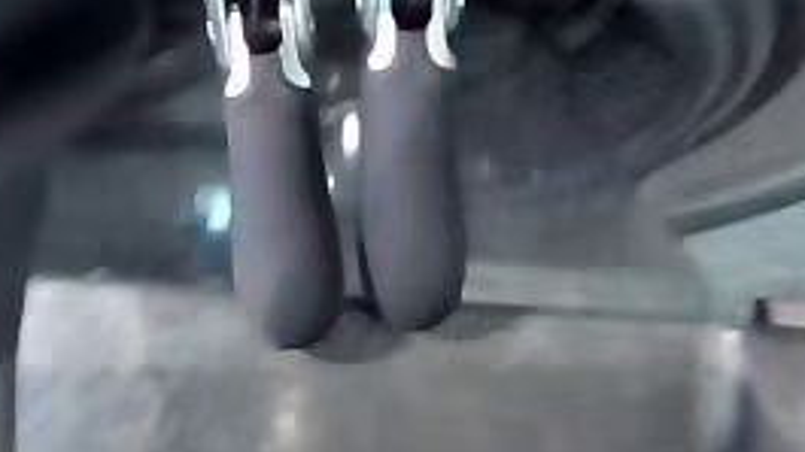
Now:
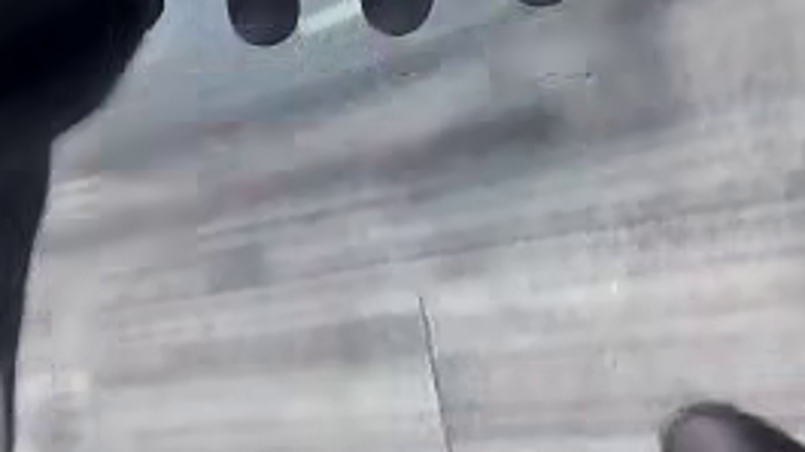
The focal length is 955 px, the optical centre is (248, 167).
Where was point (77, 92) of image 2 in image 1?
on the gripper
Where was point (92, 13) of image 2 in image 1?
on the gripper
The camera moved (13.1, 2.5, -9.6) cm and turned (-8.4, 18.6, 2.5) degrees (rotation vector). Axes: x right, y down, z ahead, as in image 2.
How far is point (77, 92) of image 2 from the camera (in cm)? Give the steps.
Same point in image 1: it moves with the camera, so can't triangulate
Depth by eye ≈ 6.9 cm
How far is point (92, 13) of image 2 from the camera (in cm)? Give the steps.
Same point in image 1: it moves with the camera, so can't triangulate
Depth by eye ≈ 6.8 cm
